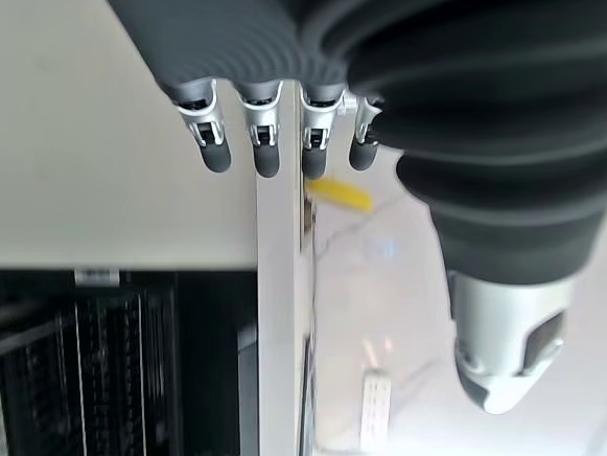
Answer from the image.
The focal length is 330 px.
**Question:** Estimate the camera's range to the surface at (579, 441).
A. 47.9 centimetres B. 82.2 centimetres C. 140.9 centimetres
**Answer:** B.

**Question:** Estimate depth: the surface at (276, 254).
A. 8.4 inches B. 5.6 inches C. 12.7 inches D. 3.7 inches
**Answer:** C.

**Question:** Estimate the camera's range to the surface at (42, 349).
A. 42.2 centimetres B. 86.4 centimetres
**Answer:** A.

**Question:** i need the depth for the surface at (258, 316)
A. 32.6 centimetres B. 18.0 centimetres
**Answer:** A.

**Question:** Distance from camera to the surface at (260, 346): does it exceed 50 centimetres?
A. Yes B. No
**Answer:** B.

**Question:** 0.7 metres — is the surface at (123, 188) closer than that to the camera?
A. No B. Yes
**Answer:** B.

